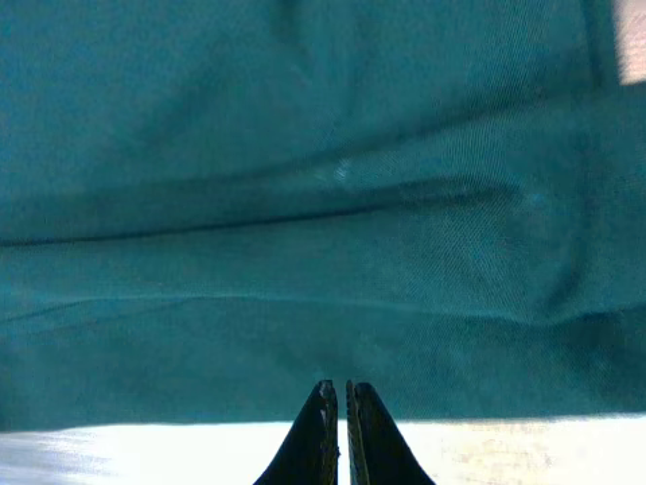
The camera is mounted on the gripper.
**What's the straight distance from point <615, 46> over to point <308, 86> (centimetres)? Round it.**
10 cm

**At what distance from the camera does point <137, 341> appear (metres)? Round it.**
0.22 m

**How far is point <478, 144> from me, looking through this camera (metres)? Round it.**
0.15 m

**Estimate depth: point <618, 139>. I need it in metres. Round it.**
0.13 m

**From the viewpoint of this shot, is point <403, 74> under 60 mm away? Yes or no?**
No

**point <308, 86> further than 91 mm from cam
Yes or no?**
Yes

